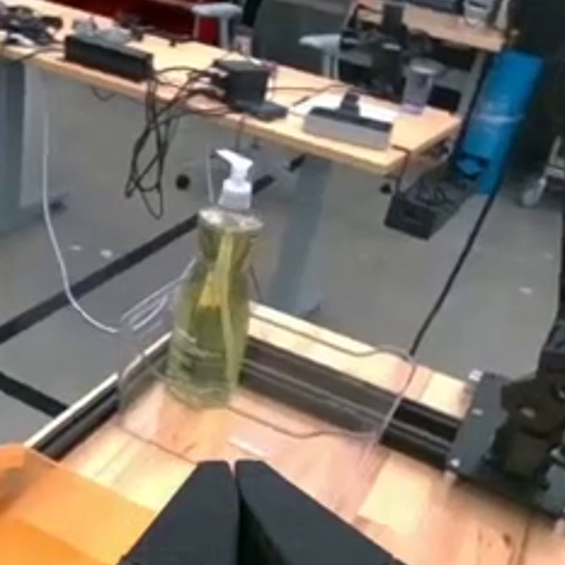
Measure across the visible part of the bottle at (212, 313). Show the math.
Physical span ≈ 24.2 cm
Endpoints: (198, 407), (238, 155)
Apparent span = √((238 − 198)² + (407 − 155)²) = 255 px
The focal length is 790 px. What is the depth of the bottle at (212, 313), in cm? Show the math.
Distance from the camera = focal length × physical span / apparent span = 790 × 24.2 / 255 = 75.0 cm
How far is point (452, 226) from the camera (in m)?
3.74
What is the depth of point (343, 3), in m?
3.32
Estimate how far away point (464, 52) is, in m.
3.75
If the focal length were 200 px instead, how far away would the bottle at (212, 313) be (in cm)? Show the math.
Distance from the camera = focal length × physical span / apparent span = 200 × 24.2 / 255 = 19.0 cm
